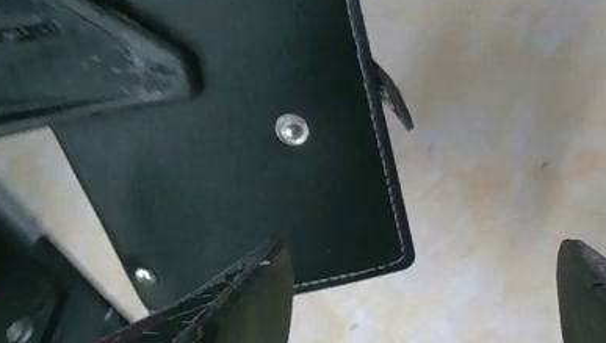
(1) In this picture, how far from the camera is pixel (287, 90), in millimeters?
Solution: The camera is separated from pixel (287, 90) by 185 millimeters.
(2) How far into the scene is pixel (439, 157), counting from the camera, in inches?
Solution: Pixel (439, 157) appears at a camera distance of 11.7 inches.
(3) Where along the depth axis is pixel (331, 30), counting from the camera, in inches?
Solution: From the viewpoint of this photo, pixel (331, 30) is 7.0 inches away.
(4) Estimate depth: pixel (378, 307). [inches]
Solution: From the lens, pixel (378, 307) is about 12.4 inches away.
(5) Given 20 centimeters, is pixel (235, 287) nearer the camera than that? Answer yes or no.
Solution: yes
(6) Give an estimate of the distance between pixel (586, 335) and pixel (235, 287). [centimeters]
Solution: A string stretched from pixel (586, 335) to pixel (235, 287) would measure 6.1 centimeters.
